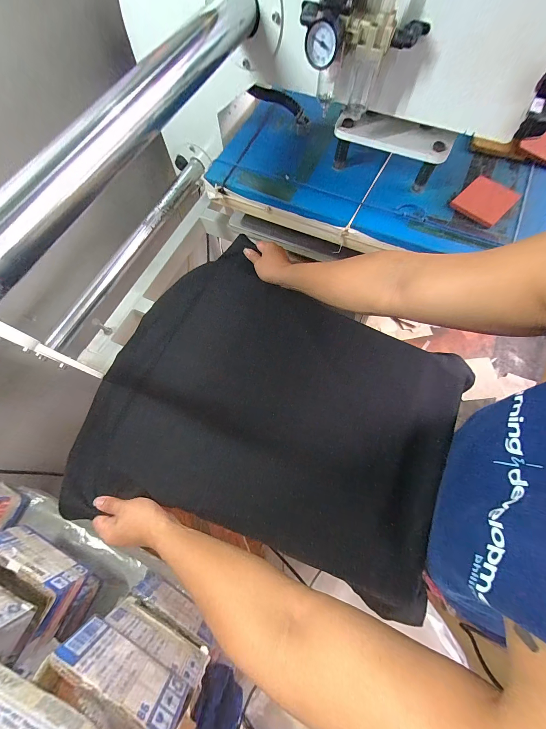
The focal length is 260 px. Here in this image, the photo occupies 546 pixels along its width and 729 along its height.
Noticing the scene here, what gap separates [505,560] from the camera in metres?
0.216

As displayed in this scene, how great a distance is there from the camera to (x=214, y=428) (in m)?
0.491

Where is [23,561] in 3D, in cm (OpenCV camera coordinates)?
(-37.6, 29.8, 39.8)

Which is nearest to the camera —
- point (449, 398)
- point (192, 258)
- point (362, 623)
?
point (362, 623)

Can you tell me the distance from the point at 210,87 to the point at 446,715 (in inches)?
32.51

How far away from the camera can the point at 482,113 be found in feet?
1.186

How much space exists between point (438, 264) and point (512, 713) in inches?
14.47

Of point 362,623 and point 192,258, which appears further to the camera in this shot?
point 192,258

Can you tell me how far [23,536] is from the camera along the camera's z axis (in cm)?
44.3

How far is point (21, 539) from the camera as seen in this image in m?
0.433

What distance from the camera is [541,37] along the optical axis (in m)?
0.292

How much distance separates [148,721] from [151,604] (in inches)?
7.09

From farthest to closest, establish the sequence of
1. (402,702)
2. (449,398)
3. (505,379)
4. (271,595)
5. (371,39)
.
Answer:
(505,379), (449,398), (371,39), (271,595), (402,702)

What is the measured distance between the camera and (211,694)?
0.438 m

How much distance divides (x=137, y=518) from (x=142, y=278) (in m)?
0.583

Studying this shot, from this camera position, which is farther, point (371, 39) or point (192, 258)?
point (192, 258)

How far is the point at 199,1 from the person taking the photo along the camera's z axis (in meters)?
0.418

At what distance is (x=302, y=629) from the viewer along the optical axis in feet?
0.835

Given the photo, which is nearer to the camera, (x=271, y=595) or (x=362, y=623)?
(x=362, y=623)

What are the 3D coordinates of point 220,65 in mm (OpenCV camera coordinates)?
(-89, -506, 448)

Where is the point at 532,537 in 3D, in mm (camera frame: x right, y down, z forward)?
(203, 135, 207)

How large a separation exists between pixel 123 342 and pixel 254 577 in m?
0.600

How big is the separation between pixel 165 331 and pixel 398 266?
0.444 meters
